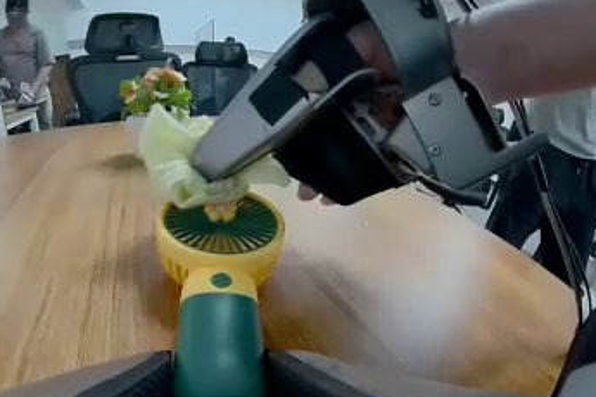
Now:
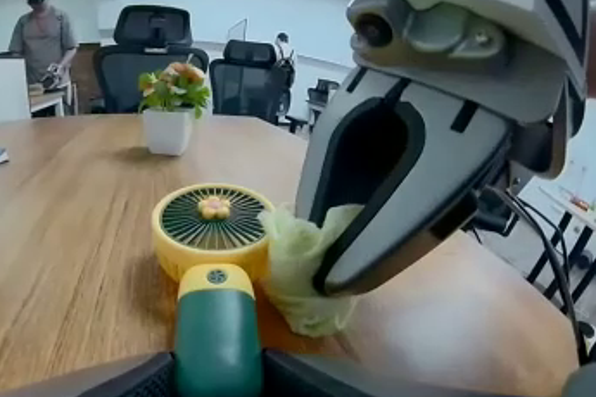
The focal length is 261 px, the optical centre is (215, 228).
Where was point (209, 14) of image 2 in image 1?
[176, 18]
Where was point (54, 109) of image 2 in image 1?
[29, 125]
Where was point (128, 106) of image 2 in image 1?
[105, 115]
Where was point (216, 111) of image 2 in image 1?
[194, 113]
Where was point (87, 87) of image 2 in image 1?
[60, 100]
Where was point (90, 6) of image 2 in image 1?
[57, 18]
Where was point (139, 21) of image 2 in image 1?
[109, 29]
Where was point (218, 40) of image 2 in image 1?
[188, 43]
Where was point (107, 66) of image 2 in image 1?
[80, 77]
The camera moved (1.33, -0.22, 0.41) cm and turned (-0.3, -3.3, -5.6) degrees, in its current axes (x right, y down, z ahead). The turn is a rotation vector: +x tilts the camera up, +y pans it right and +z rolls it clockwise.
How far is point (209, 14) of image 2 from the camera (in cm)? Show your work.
Same point in image 1: (176, 18)
Lens distortion: too large to triangulate
Estimated depth: about 354.0 cm
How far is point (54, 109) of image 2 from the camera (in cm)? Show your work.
Same point in image 1: (29, 125)
Lens distortion: too large to triangulate
Estimated depth: about 183.0 cm
